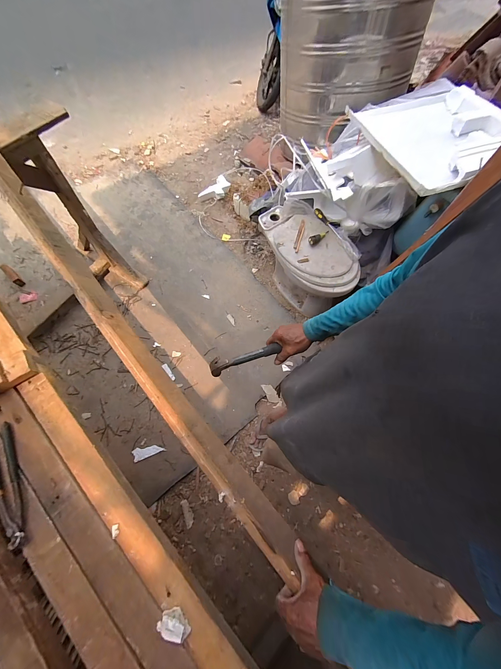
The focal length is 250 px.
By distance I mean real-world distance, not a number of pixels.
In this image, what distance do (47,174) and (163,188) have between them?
3.245ft

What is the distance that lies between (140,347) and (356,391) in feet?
1.647

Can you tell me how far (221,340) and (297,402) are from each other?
38.05 inches

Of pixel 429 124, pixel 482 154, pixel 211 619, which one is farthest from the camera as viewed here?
pixel 429 124

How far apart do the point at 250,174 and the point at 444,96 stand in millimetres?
1272

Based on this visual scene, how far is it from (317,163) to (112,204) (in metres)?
1.412

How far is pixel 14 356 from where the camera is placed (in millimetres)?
550

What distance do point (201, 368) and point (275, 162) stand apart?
1677 millimetres

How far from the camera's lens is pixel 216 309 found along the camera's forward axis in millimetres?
1508

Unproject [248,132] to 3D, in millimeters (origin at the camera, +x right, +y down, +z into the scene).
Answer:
(-12, -1851, 2294)

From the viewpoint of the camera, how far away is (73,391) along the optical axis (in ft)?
4.235

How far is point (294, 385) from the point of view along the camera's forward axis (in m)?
0.569

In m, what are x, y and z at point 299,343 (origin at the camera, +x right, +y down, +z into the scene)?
(0.117, 0.022, 0.577)

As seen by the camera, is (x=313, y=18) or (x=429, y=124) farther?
(x=313, y=18)

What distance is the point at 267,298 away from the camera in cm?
155.2

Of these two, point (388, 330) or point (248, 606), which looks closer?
point (388, 330)

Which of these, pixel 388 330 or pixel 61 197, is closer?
pixel 388 330

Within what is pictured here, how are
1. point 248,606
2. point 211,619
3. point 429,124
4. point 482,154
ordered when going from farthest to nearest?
point 429,124
point 248,606
point 482,154
point 211,619

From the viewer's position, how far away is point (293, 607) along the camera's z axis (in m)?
0.394

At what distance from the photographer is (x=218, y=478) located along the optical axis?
19.25 inches

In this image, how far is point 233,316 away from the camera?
1485mm

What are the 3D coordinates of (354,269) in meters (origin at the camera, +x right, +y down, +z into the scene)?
(0.507, -0.314, 1.196)

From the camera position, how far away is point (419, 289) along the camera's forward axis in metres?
0.245
